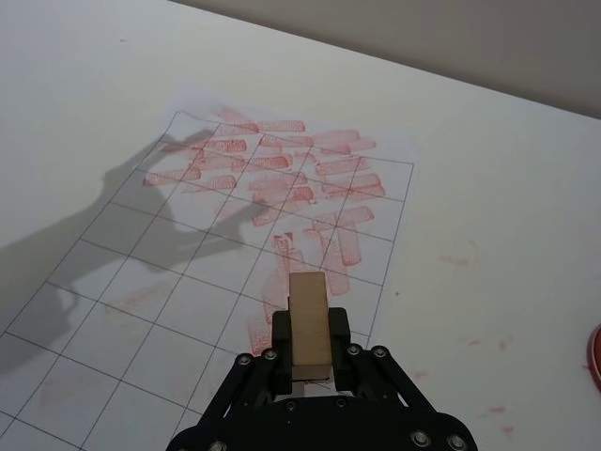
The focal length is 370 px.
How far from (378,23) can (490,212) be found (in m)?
0.209

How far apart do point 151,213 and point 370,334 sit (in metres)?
0.164

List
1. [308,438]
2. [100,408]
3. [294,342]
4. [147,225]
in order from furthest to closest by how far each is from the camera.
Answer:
[147,225]
[100,408]
[294,342]
[308,438]

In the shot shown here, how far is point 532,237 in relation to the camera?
0.245m

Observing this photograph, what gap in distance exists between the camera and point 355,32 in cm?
35.7

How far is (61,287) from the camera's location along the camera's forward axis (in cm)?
22.7

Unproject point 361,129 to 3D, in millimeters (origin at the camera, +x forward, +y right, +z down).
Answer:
(288, 46, -75)

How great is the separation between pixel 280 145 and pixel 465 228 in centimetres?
14.5

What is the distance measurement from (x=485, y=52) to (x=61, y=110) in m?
0.362

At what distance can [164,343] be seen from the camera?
0.211 meters

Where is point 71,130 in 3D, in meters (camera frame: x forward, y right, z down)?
(0.287, -0.181, -0.075)

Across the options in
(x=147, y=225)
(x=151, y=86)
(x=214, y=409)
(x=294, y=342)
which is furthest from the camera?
(x=151, y=86)

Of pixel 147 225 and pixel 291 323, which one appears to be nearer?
pixel 291 323

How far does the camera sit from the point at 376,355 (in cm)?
14.6

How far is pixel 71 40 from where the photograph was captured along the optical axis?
0.335 metres

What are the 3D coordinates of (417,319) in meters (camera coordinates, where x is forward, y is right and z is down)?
(0.221, 0.069, 0.057)

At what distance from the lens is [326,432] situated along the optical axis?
0.099 m

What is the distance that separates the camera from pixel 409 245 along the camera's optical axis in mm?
243

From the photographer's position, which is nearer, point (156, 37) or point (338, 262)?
point (338, 262)

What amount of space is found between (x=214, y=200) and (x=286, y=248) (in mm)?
63

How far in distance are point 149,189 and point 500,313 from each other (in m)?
0.246

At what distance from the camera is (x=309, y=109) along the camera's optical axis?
29.8cm

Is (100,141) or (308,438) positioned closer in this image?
(308,438)
